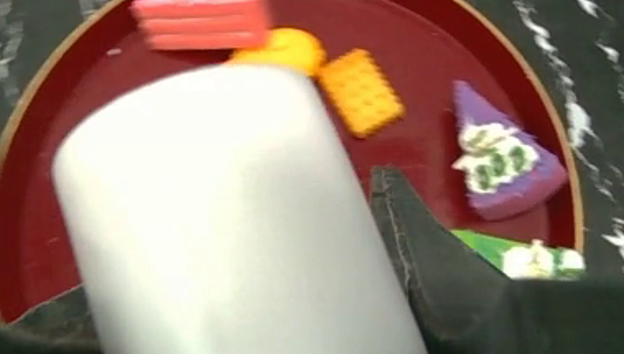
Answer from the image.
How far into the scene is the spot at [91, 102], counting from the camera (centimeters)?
40.8 cm
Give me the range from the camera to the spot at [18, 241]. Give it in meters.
0.382 m
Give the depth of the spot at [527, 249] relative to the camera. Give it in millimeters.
341 mm
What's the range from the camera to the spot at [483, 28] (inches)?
15.7 in
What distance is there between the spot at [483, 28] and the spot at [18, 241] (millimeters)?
275 mm
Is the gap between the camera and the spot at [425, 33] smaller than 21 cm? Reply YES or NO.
NO
